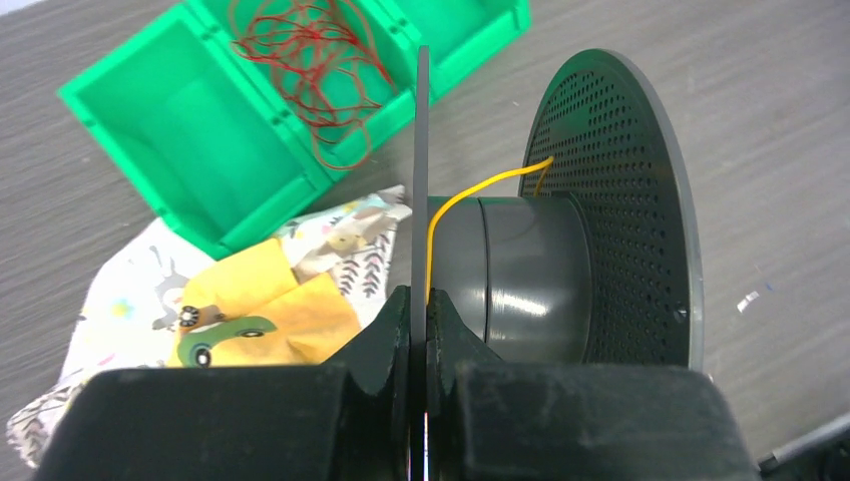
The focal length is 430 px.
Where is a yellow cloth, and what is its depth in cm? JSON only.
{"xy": [273, 321], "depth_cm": 37.8}
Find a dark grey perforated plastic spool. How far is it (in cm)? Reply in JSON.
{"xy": [600, 129], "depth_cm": 14.9}
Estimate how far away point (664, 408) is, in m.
0.032
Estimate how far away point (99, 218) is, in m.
0.404
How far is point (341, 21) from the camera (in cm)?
41.4
